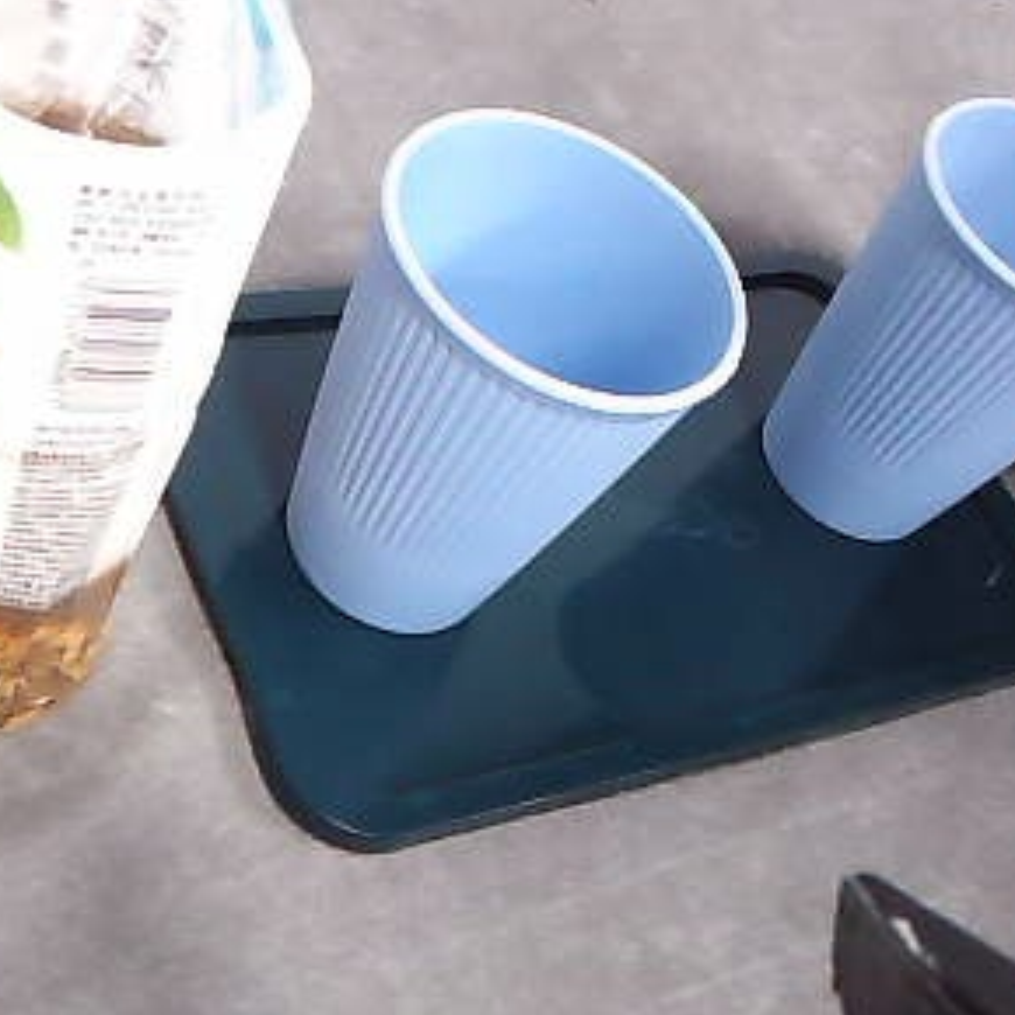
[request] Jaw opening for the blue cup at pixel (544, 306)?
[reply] Best guess: 71 millimeters.
